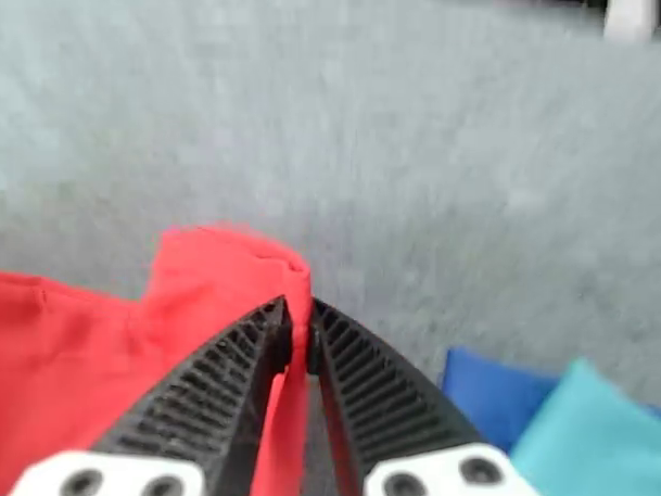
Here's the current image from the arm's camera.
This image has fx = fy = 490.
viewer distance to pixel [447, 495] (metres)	0.072
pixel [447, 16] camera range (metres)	0.301
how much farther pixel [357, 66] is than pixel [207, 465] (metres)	0.219
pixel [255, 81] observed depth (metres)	0.305
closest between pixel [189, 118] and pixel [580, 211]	pixel [580, 211]
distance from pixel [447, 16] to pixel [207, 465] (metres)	0.296
